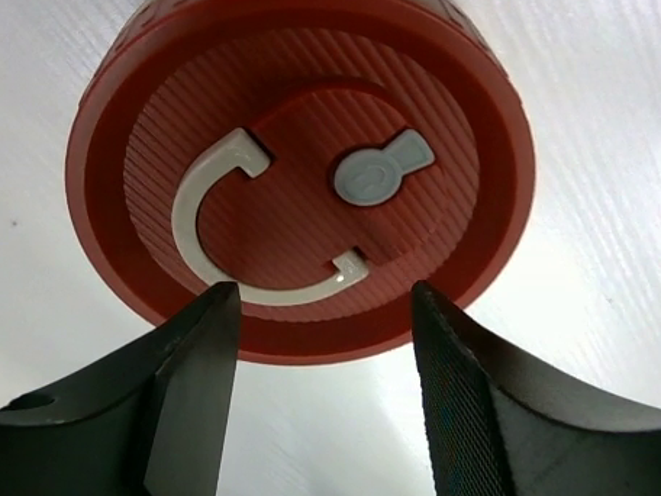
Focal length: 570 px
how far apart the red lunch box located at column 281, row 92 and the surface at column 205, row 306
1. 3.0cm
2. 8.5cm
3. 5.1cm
3

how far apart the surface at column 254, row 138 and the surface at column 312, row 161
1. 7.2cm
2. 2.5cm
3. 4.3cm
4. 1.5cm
4

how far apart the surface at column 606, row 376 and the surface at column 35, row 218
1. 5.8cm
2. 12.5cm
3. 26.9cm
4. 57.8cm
3

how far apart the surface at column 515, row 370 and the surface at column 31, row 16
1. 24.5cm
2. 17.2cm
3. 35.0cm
2

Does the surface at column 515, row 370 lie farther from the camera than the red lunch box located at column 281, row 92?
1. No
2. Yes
1

